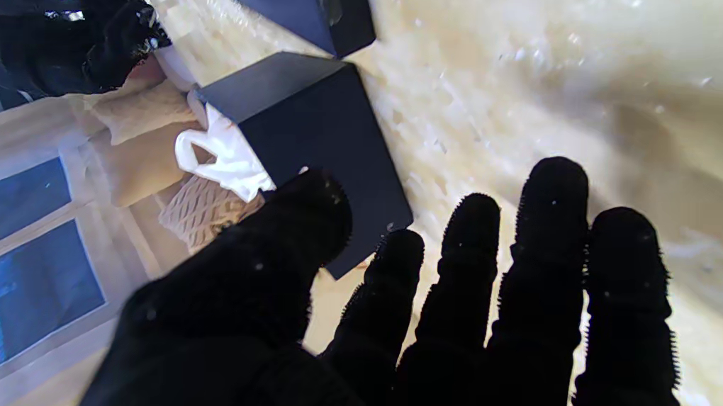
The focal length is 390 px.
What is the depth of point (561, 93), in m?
0.126
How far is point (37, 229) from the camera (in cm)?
66.5
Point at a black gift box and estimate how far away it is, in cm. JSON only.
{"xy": [293, 99], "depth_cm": 20.3}
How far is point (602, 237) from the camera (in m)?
0.104
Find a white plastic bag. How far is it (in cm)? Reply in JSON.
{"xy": [239, 173], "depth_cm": 24.9}
